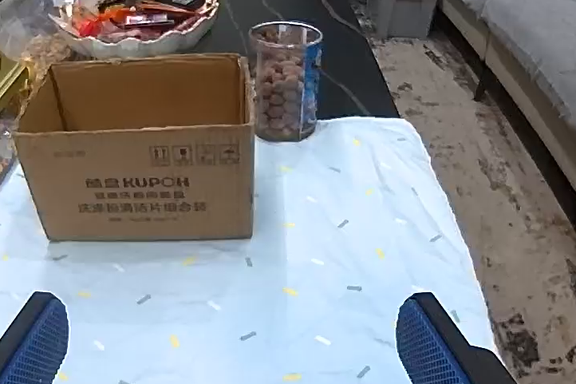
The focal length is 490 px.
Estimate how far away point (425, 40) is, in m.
1.863
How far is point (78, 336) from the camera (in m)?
0.435
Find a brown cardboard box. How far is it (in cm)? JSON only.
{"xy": [125, 148], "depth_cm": 44.8}
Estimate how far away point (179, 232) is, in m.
0.522
